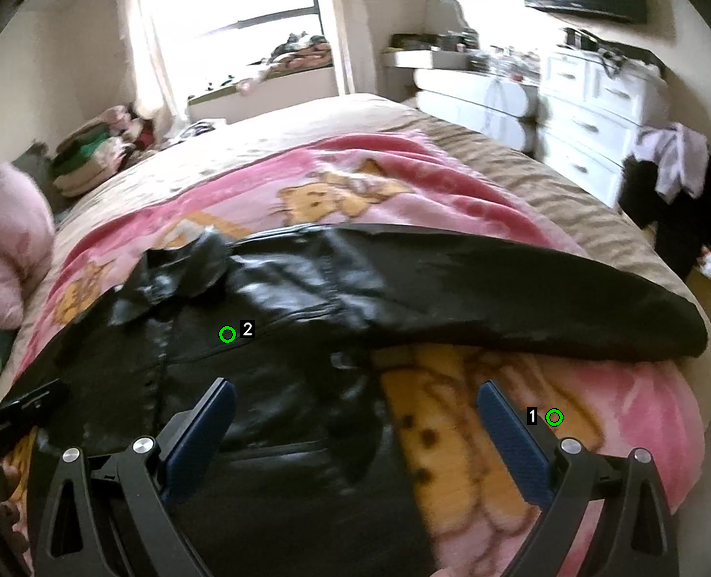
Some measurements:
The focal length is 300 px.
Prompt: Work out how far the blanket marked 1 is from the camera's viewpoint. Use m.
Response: 0.171

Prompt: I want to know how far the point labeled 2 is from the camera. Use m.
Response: 0.280

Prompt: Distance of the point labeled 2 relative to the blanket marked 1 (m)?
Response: 0.302

